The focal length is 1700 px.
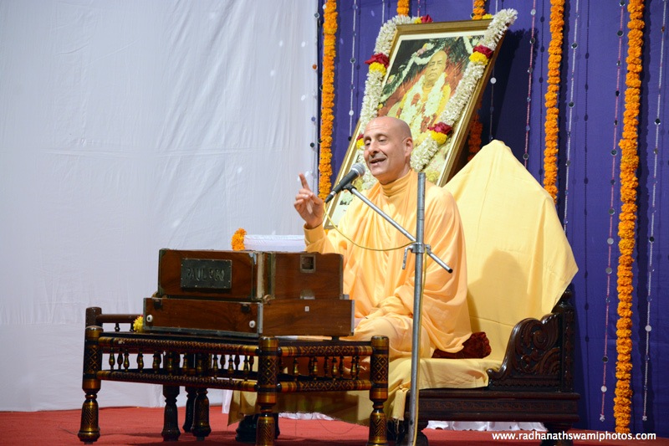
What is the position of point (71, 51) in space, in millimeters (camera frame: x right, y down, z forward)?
(-1723, -1123, 11167)

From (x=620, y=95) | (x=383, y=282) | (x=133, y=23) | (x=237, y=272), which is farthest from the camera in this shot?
(x=133, y=23)

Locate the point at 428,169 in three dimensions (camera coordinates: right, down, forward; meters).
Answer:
(0.57, -0.32, 10.34)

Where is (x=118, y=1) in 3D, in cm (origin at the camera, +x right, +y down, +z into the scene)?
(-146, -149, 1150)

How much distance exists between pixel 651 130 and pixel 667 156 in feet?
0.68

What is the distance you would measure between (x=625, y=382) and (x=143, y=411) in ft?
10.6

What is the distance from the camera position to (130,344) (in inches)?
263

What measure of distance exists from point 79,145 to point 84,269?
2.66ft

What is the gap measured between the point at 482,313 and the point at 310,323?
188 cm

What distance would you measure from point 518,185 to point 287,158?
420cm

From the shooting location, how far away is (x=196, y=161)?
1188 cm

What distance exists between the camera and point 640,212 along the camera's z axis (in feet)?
31.3

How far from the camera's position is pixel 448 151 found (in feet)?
33.5

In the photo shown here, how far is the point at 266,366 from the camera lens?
236 inches

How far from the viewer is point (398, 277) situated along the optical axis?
792 cm

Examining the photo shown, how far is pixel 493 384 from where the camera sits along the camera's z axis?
23.7 feet

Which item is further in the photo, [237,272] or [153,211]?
[153,211]

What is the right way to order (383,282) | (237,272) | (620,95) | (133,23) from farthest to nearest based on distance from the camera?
(133,23) > (620,95) > (383,282) > (237,272)

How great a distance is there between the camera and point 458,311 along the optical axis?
7.67m

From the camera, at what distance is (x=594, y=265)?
32.2ft

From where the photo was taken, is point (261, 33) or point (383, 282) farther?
point (261, 33)

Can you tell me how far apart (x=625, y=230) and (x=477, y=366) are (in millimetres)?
2402

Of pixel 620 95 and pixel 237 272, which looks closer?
pixel 237 272
